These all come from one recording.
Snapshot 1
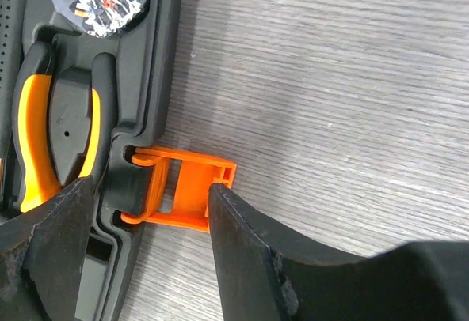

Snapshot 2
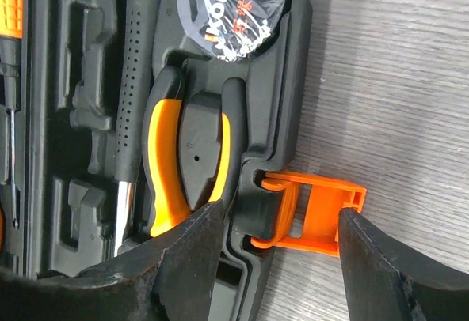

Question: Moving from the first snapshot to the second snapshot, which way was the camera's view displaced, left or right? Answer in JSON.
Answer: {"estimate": "left"}

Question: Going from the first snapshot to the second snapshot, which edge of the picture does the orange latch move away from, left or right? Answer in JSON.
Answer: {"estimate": "left"}

